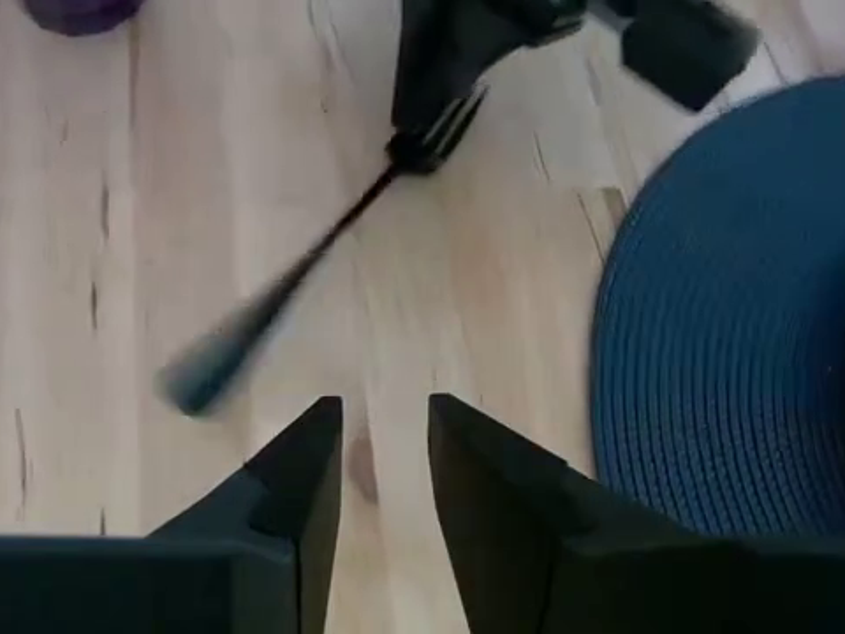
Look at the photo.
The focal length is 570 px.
> Which direction, left or right, aligns the end effector with the dark fork at (300, 273)?
Left.
> how far till the fingertips are even with the dark fork at (300, 273)
131 millimetres.
